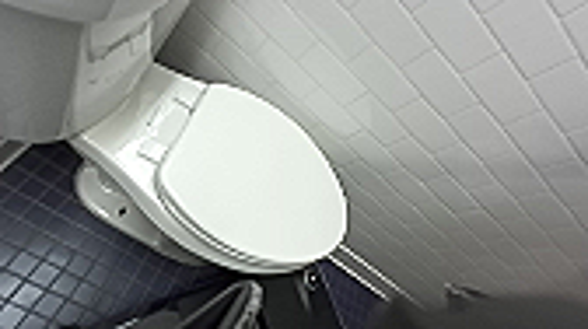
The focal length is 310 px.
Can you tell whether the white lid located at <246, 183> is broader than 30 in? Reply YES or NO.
NO.

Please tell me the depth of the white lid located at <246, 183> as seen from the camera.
639 mm.

